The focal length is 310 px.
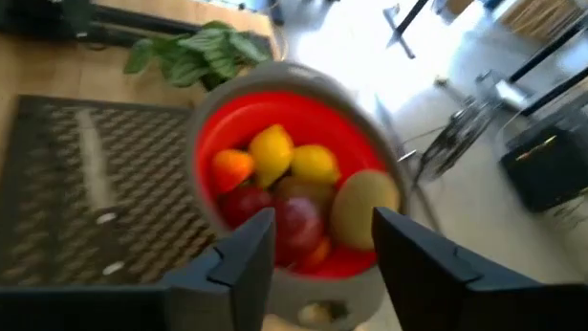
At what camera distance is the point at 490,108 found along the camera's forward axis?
1.593m

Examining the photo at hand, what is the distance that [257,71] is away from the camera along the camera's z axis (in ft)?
0.933

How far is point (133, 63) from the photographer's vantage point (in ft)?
1.442

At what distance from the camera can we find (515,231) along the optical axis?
6.804 ft

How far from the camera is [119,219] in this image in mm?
245

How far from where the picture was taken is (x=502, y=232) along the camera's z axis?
2.019 m

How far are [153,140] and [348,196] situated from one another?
0.616ft

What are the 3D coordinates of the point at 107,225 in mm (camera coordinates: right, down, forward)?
(-143, 46, 240)

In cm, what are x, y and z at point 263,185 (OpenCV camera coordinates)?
(-2.9, 1.9, 29.6)

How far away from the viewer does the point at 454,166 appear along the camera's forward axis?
219.9cm

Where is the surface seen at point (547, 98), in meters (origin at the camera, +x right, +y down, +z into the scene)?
(2.316, -0.616, 2.771)

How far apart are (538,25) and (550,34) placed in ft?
0.644

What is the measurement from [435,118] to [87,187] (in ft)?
8.245

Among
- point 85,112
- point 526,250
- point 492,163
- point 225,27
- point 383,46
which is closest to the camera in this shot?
point 85,112

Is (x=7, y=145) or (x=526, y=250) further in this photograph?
(x=526, y=250)

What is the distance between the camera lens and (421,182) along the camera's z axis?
6.390ft

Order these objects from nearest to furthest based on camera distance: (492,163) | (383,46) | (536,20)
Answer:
(492,163) → (383,46) → (536,20)

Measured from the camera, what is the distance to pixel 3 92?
0.404m

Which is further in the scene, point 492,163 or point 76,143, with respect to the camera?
point 492,163

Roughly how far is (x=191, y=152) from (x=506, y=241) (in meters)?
2.343

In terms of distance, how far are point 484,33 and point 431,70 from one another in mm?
1849

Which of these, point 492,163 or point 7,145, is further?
point 492,163

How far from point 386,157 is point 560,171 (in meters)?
2.541
